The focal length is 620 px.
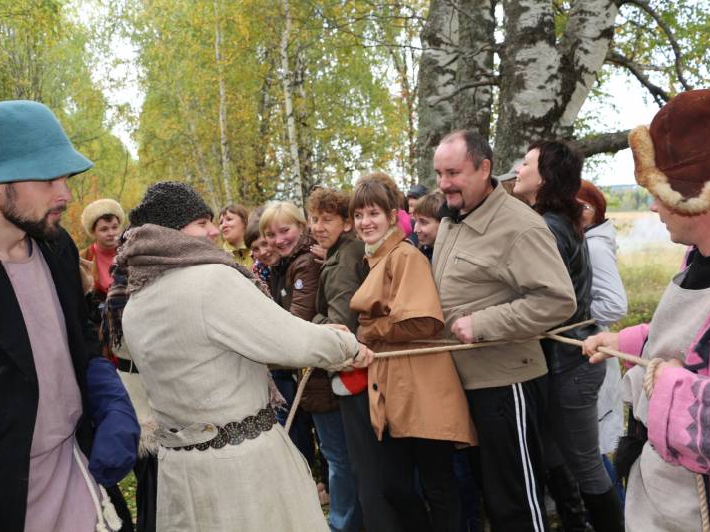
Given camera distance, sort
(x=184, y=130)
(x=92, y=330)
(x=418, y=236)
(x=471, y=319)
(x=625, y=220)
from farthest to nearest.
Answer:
(x=184, y=130) > (x=625, y=220) > (x=418, y=236) > (x=471, y=319) > (x=92, y=330)

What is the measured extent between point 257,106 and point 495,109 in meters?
9.44

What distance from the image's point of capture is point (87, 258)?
5.61 metres

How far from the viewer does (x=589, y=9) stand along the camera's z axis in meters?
5.06

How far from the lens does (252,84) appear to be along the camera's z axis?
19.6 m

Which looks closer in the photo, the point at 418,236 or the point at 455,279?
the point at 455,279

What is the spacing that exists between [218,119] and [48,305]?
19936mm

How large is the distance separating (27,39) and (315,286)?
65.3 feet

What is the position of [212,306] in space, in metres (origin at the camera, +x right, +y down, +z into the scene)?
(-0.52, 0.15, 2.22)

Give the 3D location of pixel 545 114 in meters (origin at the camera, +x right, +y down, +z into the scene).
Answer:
(1.52, -1.21, 4.98)

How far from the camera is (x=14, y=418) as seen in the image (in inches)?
76.0

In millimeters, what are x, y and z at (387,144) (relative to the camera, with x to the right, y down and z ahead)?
(1190, -4413, 22462)

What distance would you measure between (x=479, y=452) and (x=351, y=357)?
1.03 m

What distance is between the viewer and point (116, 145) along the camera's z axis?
37127 millimetres

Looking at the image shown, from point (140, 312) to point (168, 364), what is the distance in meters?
0.23

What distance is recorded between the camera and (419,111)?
7641mm

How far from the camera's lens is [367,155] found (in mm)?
21942

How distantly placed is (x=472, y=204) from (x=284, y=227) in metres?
1.56

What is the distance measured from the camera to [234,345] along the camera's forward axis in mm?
2224

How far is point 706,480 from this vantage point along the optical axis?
5.47 ft

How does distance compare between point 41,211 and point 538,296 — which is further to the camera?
point 538,296

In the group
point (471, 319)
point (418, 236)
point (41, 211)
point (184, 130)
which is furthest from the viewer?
point (184, 130)

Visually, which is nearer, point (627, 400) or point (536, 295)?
point (627, 400)
